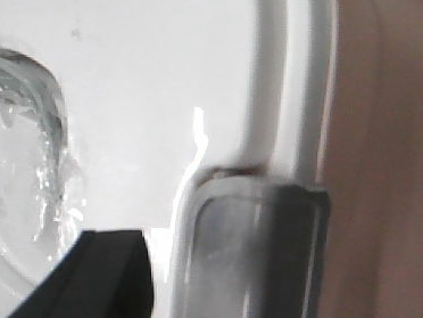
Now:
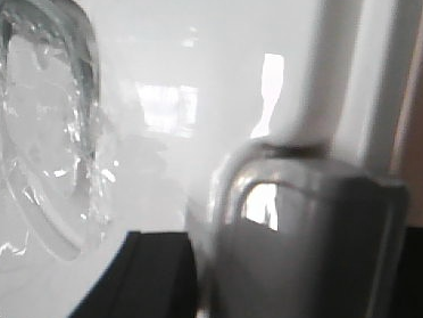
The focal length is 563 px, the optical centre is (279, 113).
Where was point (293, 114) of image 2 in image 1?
[239, 142]
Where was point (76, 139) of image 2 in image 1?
[45, 185]
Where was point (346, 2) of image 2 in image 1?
[274, 55]
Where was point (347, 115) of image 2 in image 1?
[280, 140]
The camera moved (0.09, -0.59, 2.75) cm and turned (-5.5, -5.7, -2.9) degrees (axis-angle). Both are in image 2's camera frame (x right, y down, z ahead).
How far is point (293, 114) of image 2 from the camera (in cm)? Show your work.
Same point in image 1: (239, 142)
Lens distortion: small
Without the rotation = (239, 142) rotated by (5.5, 5.7, 2.9) degrees = (295, 87)
Disparity in y = 87 − 114 = -27 px
Pixels from centre = 87 − 113 = -26 px
Depth = (focal length × move down − pixels from centre × move ahead) ÷ disparity = (563 × (-0.59) − (-26) × 2.75) ÷ (-27) = (-332.17 − (-71.5)) ÷ (-27) = -260.67 ÷ (-27) = 9.7 cm
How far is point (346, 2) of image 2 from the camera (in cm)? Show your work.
Same point in image 1: (274, 55)
Lens distortion: small
Without the rotation = (274, 55) rotated by (5.5, 5.7, 2.9) degrees = (335, 1)
Disparity in x = 335 − 346 = -11 px
Pixels from centre = 335 − 279 = 56 px
Depth = (focal length × move right − pixels from centre × move ahead) ÷ disparity = (563 × 0.09 − 56 × 2.75) ÷ (-11) = (50.67 − 154) ÷ (-11) = -103.33 ÷ (-11) = 9.4 cm
